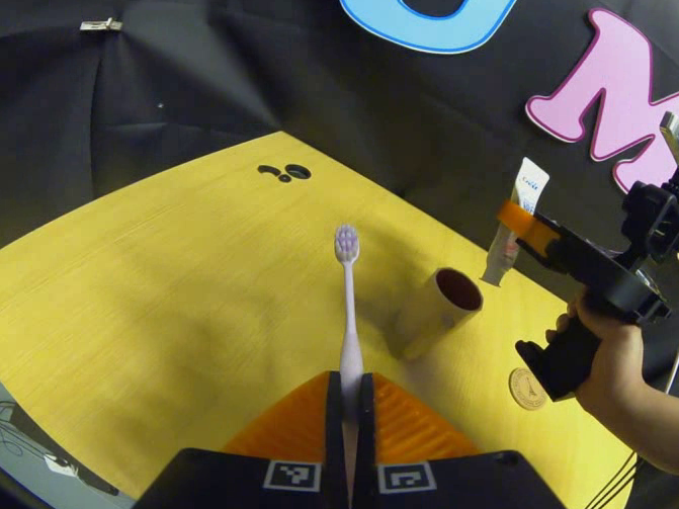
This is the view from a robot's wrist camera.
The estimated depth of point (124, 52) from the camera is 41.3 cm.
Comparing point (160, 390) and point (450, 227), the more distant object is point (450, 227).
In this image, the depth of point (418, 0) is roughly 37.4 cm.
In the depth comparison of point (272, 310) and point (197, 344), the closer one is point (197, 344).
